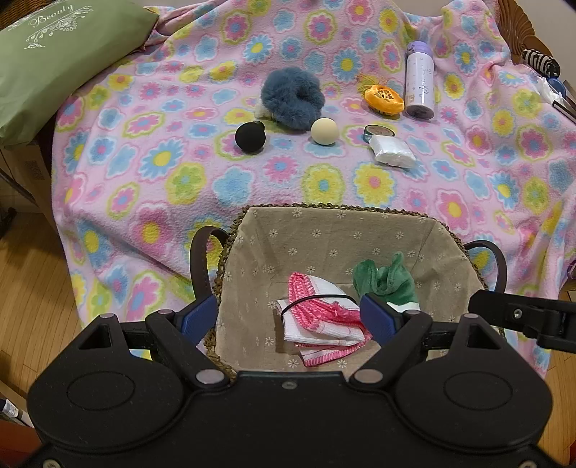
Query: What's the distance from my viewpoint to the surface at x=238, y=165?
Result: 31.0 centimetres
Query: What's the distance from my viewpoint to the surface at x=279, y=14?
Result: 42.0 centimetres
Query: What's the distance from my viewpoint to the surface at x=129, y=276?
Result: 28.4 centimetres
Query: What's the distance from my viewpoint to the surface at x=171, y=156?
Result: 31.3 centimetres
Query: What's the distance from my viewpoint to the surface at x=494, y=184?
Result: 34.9 centimetres
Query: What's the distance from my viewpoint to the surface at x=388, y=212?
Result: 28.6 centimetres
